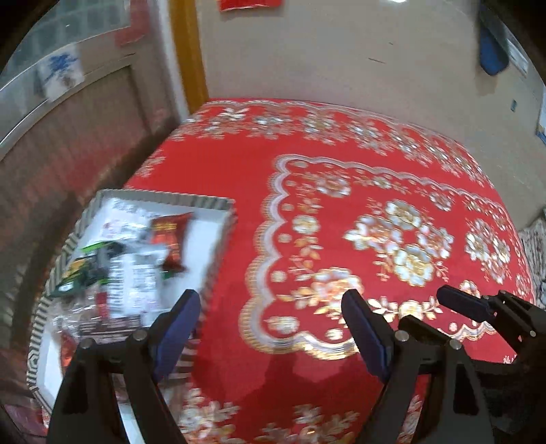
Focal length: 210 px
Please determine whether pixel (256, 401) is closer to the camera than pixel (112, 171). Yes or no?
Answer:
yes
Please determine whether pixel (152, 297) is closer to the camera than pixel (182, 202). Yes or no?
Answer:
yes
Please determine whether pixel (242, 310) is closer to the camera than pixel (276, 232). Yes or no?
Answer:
yes
